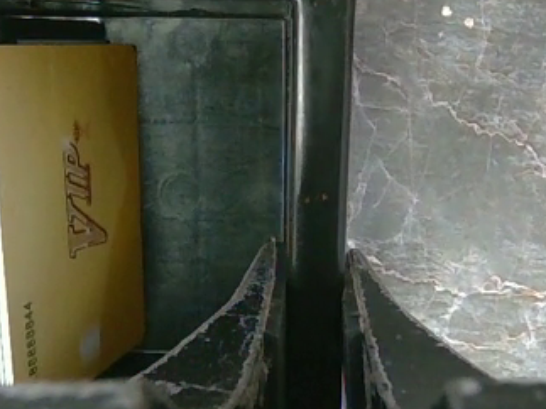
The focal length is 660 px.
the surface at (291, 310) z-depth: 12.1 centimetres.
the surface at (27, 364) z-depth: 14.8 centimetres.
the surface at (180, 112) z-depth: 18.3 centimetres.
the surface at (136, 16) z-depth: 17.2 centimetres.
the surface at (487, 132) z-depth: 18.9 centimetres.
